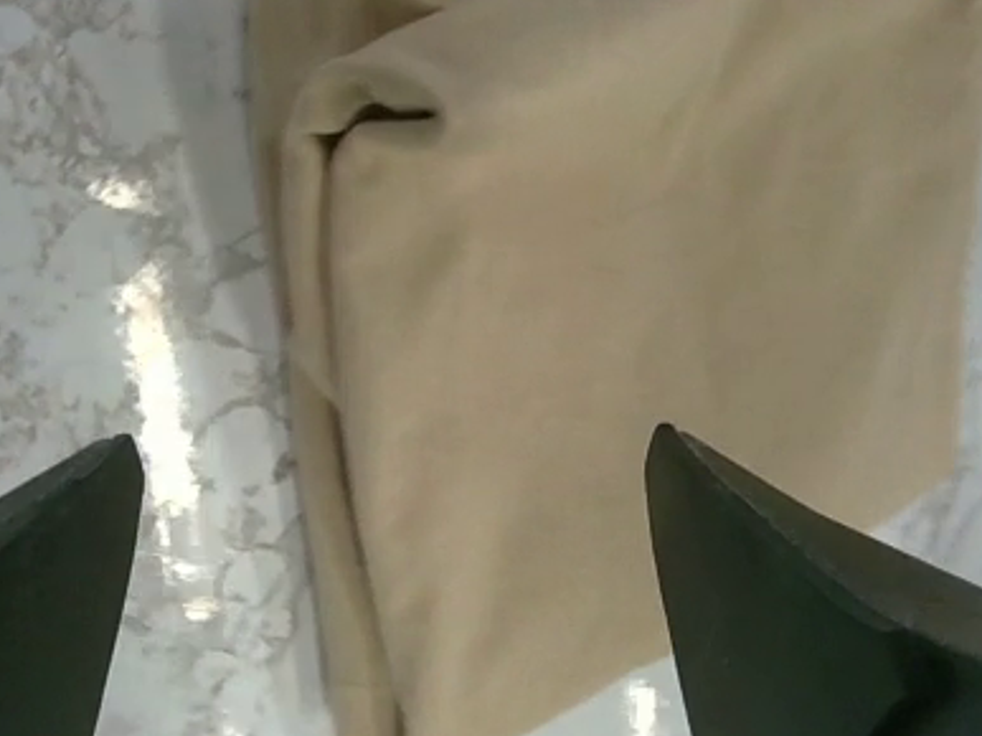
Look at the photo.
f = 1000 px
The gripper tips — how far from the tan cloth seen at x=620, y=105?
111 millimetres.
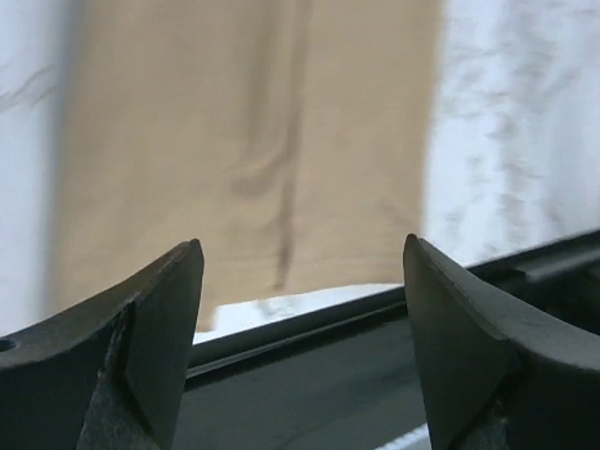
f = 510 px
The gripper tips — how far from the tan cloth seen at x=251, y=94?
151 millimetres.
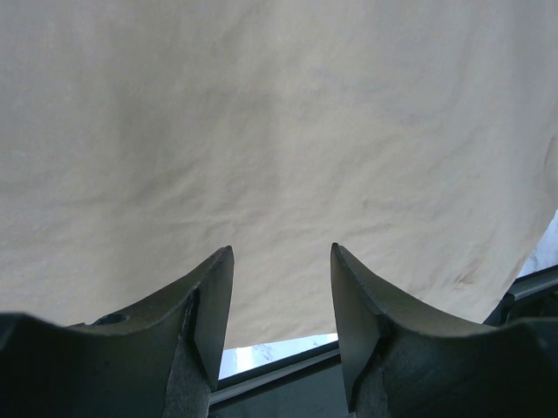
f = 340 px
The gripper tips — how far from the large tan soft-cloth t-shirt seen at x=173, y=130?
130 millimetres.
